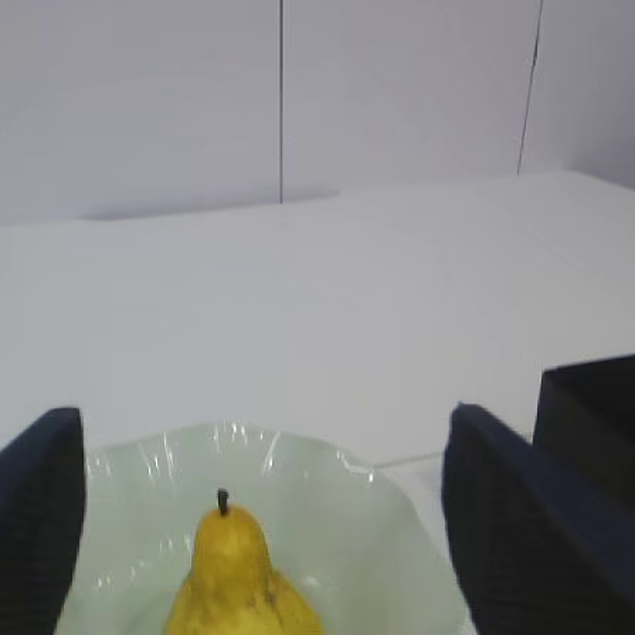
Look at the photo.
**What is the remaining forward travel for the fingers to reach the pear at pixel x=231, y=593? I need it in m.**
approximately 0.115 meters

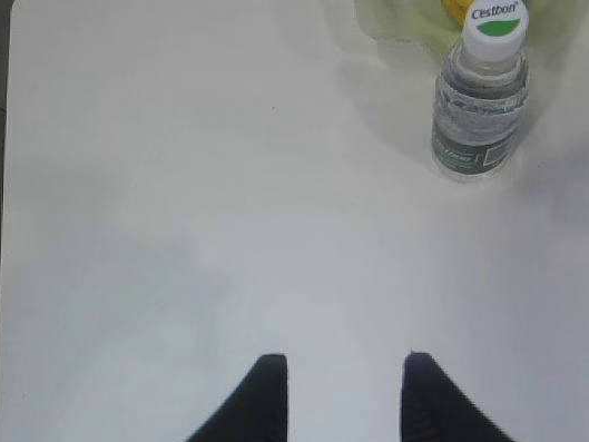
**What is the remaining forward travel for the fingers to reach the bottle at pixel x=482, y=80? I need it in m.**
approximately 0.225 meters

